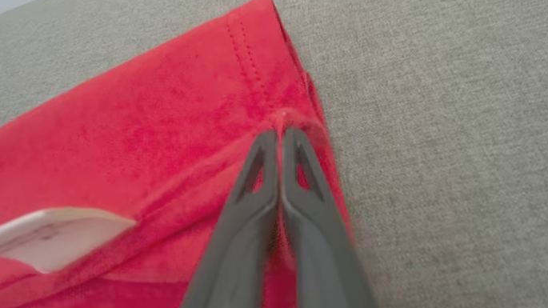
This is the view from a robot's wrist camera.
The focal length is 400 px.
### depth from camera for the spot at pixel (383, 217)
around 4.6 in

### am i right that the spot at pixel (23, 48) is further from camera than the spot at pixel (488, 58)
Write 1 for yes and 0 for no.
1

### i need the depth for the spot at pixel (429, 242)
around 4.3 in

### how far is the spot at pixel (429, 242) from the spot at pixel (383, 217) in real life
around 0.6 in

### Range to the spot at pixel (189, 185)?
around 5.0 in

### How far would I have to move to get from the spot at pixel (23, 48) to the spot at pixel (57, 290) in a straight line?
around 8.3 in

